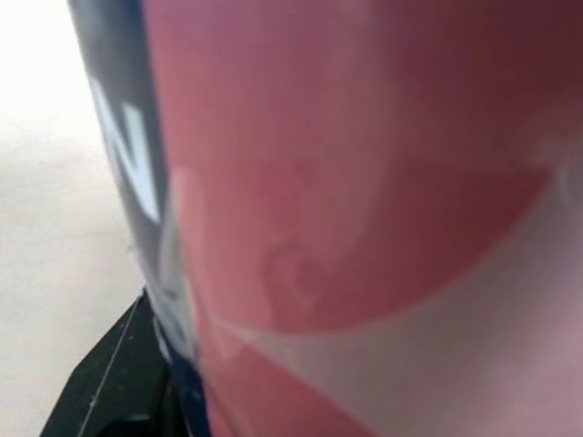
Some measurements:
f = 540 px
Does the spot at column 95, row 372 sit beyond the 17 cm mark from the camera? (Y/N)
N
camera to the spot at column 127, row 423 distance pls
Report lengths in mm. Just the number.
65
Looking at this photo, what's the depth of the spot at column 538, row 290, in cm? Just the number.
4.4
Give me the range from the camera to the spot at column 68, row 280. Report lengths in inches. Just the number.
5.2
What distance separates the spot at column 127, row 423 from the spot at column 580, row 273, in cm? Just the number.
5.1
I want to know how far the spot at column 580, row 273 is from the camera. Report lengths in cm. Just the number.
4.5
